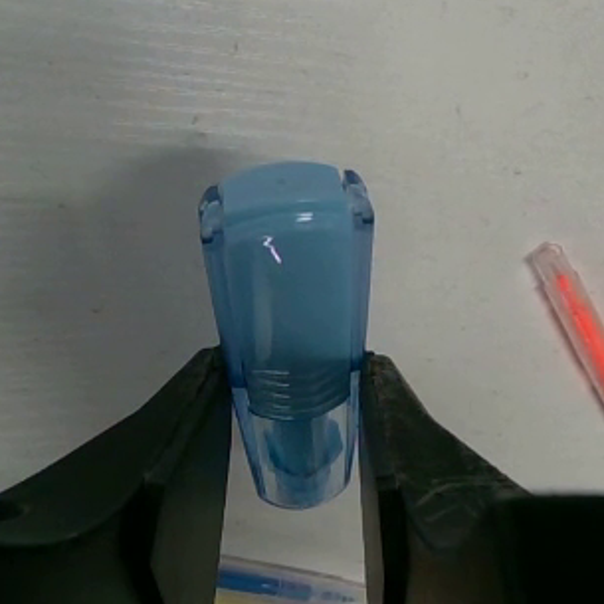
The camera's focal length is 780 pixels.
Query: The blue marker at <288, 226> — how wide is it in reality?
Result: Approximately 25 millimeters
